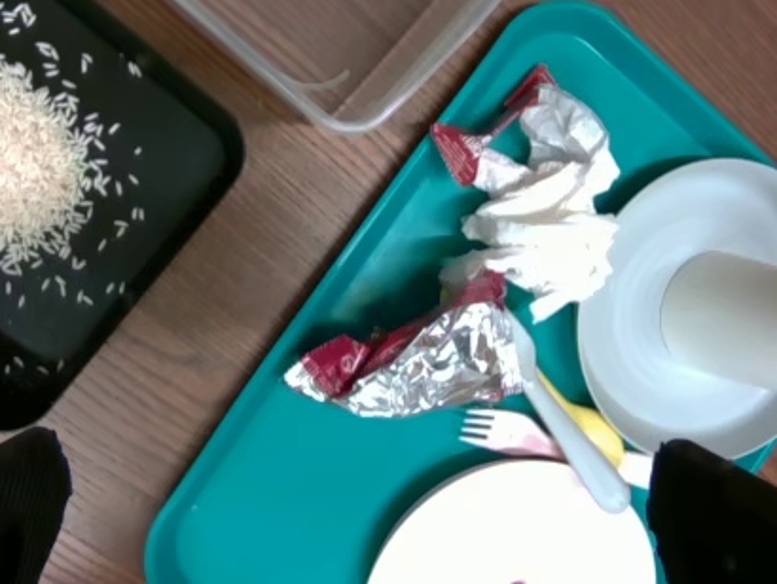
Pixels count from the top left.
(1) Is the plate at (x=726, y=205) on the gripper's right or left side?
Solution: Right.
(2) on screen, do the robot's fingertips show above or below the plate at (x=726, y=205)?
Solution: Below.
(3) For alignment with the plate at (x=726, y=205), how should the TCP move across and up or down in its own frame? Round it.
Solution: 0.23 meters right, 0.07 meters down.
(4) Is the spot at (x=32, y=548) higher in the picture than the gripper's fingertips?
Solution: No.
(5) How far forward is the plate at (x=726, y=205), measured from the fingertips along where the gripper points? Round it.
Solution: 0.28 meters.
